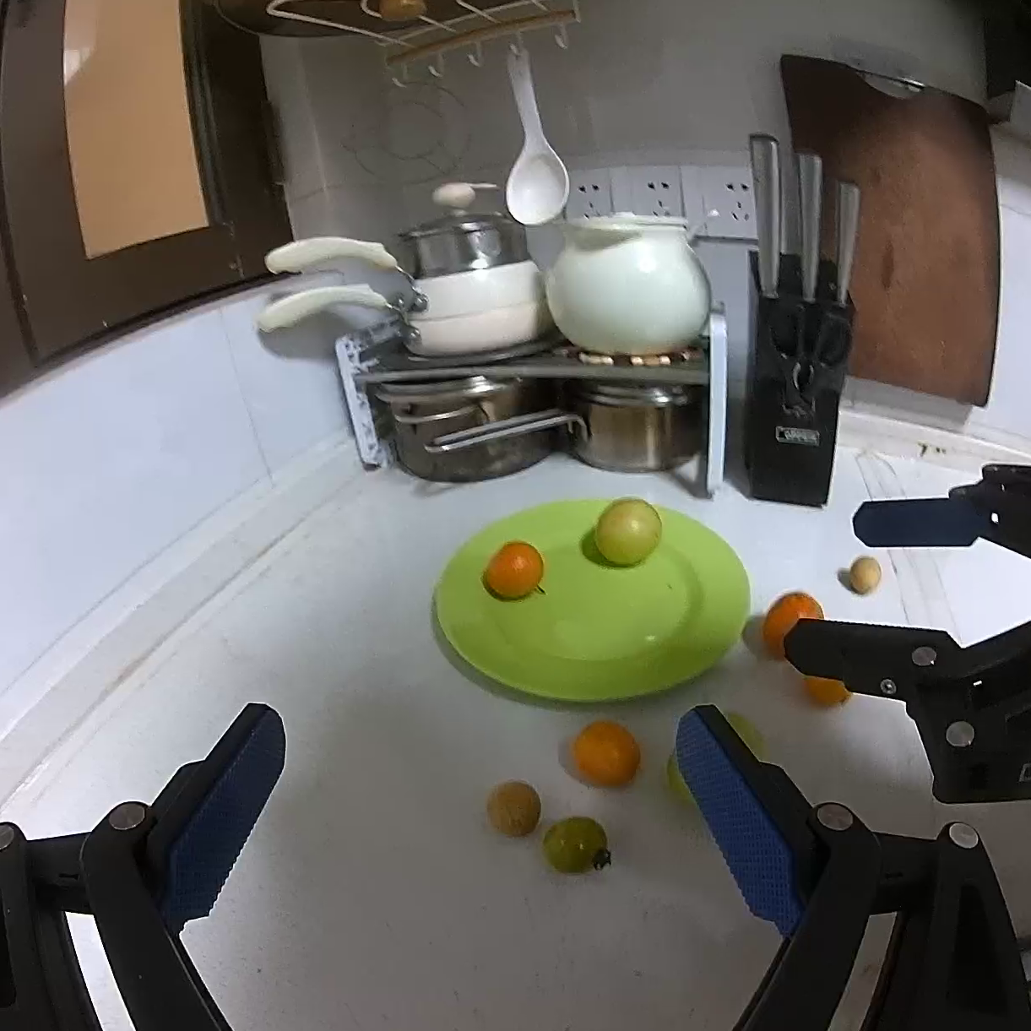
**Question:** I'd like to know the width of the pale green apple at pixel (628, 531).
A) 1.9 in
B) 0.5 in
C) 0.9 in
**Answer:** A

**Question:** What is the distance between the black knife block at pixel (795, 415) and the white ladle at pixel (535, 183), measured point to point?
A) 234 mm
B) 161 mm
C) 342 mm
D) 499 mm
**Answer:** C

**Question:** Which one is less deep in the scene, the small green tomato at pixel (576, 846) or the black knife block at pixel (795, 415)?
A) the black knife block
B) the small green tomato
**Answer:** B

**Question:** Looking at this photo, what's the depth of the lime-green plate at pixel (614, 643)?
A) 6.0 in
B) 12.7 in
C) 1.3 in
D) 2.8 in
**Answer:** B

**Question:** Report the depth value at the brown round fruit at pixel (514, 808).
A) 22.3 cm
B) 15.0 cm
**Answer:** A

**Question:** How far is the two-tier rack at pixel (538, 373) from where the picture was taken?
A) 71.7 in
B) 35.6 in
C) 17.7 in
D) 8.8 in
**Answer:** C

